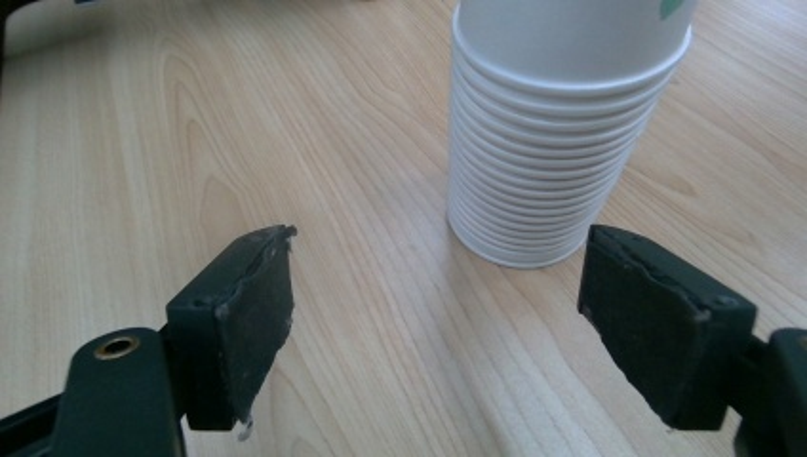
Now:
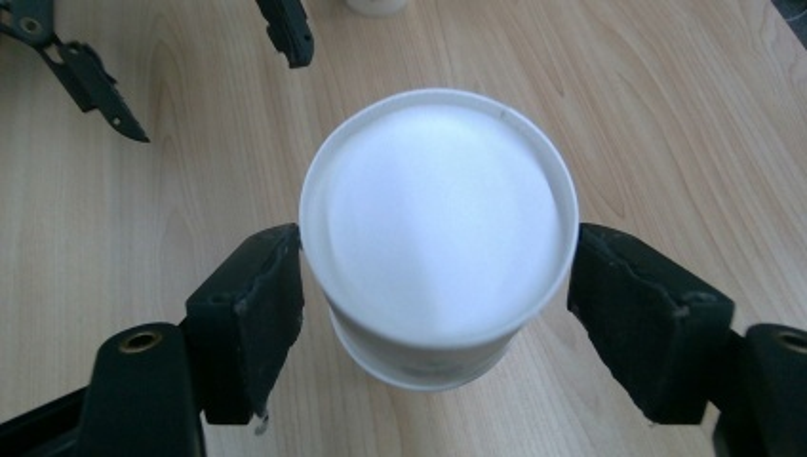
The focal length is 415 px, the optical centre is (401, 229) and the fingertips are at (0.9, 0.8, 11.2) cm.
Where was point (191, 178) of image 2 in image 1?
[223, 147]
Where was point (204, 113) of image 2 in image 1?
[226, 95]
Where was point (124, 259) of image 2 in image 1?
[160, 233]
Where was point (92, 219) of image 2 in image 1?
[116, 206]
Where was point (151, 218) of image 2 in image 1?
[185, 189]
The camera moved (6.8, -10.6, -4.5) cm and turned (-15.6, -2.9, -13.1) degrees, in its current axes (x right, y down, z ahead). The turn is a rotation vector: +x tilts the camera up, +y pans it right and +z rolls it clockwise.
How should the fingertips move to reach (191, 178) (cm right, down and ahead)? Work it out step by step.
Same point in image 1: (223, 147)
Lens distortion: small
Without the rotation = (223, 147) rotated by (15.6, 2.9, 13.1) degrees = (268, -18)
Shift in y = -18 - 178 = -196 px
Pixels from centre = -18 - 229 = -247 px
Depth = (focal length · move down - pixels from centre · move ahead) / shift = (415 · (-10.6) - (-247) · (-4.5)) / (-196) = (-4399 - 1111.5) / (-196) = -5510.5 / (-196) = 28.1 cm
Right of the camera ≈ -14.4 cm
Down from the camera ≈ -3.5 cm
Offset = (right, down, depth) - fingertips = (-14.4, -3.5, 28.1) - (0.9, 0.8, 11.2) = (-15.3, -4.3, 16.9) cm
Would closing now pinch that exact spot? no
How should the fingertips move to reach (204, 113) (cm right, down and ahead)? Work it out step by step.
Same point in image 1: (226, 95)
Lens distortion: small
Without the rotation = (226, 95) rotated by (15.6, 2.9, 13.1) degrees = (279, -82)
Shift in y = -82 - 113 = -195 px
Pixels from centre = -82 - 229 = -311 px
Depth = (focal length · move down - pixels from centre · move ahead) / shift = (415 · (-10.6) - (-311) · (-4.5)) / (-195) = (-4399 - 1399.5) / (-195) = -5798.5 / (-195) = 29.7 cm
Right of the camera = (x - centre x) · depth / focal length = (204 - 401) · 29.7 / 415 = -14.1 cm
Down from the camera = (y - centre y) · depth / focal length = (113 - 229) · 29.7 / 415 = -8.3 cm
Offset = (right, down, depth) - fingertips = (-14.1, -8.3, 29.7) - (0.9, 0.8, 11.2) = (-15.0, -9.1, 18.5) cm
Would closing now pinch that exact spot? no
